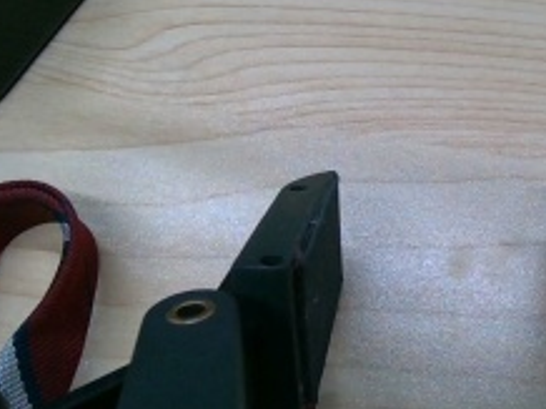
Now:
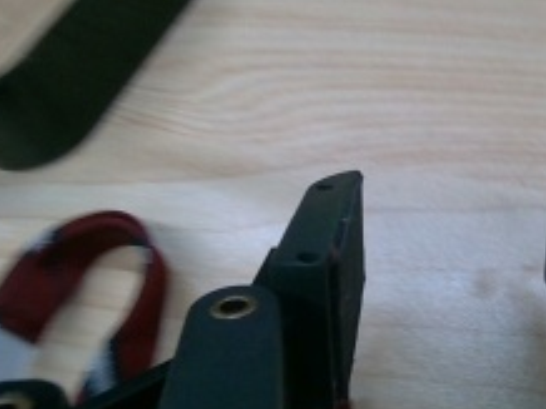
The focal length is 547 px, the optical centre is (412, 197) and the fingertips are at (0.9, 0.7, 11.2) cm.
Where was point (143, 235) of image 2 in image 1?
[68, 210]
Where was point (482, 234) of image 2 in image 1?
[456, 207]
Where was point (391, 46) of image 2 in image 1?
[353, 2]
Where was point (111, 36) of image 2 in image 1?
out of view
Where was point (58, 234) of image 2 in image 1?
out of view
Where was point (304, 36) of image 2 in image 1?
out of view
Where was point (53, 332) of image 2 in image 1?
out of view
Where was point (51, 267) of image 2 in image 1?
out of view
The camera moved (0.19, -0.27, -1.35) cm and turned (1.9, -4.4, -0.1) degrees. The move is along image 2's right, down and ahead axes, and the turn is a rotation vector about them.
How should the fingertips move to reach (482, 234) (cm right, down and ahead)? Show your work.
Match in image 1: (456, 207)
Lens distortion: small
Corrected for the turn = (456, 207) rotated by (-1.9, 4.4, 0.1) degrees = (499, 225)
Disparity in x = 499 - 482 = 17 px
Pixels from centre = 499 - 412 = 87 px
Depth = (focal length * move right - pixels from centre * move ahead) / disparity = (547 * 0.19 - 87 * (-1.35)) / 17 = (103.93 - (-117.45)) / 17 = 221.38 / 17 = 13.0 cm
Right of the camera = (x - centre x) * depth / focal length = (482 - 412) * 13.0 / 547 = 1.7 cm
Down from the camera = (y - centre y) * depth / focal length = (234 - 197) * 13.0 / 547 = 0.9 cm
From the fingertips = (right, down, depth) - fingertips = (1.7, 0.9, 13.0) - (0.9, 0.7, 11.2) = (0.8, 0.2, 1.8) cm
Would closing now pinch that exact spot? no
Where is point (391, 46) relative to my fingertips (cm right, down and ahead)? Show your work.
Match in image 1: (353, 2)
Lens distortion: small
Corrected for the turn = (353, 2) rotated by (-1.9, 4.4, 0.1) degrees = (396, 23)
Disparity in y = 23 - 46 = -23 px
Pixels from centre = 23 - 197 = -174 px
Depth = (focal length * move down - pixels from centre * move ahead) / disparity = (547 * (-0.27) - (-174) * (-1.35)) / (-23) = (-147.69 - 234.9) / (-23) = -382.59 / (-23) = 16.6 cm
Right of the camera = (x - centre x) * depth / focal length = (391 - 412) * 16.6 / 547 = -0.6 cm
Down from the camera = (y - centre y) * depth / focal length = (46 - 197) * 16.6 / 547 = -4.6 cm
From the fingertips = (right, down, depth) - fingertips = (-0.6, -4.6, 16.6) - (0.9, 0.7, 11.2) = (-1.5, -5.3, 5.4) cm
Would closing now pinch that exact spot? no
